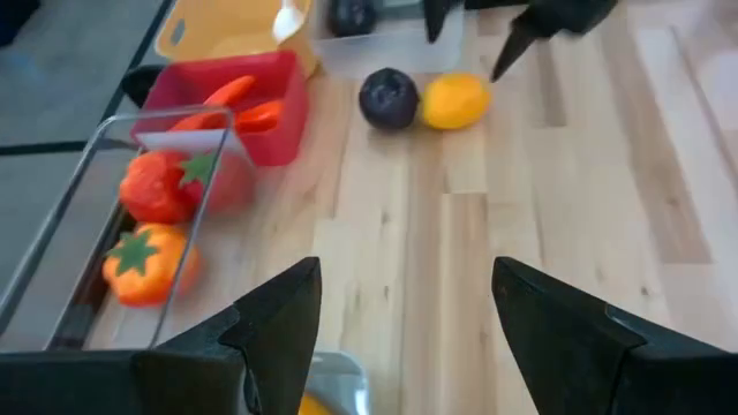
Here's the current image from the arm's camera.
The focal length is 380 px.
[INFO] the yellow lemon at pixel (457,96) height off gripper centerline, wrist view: 3.6 cm up
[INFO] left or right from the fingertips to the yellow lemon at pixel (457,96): right
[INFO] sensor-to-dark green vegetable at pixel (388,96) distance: 39.6 cm
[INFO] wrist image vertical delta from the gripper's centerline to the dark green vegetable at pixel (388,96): 3.5 cm up
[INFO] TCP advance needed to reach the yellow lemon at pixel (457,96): 30.6 cm
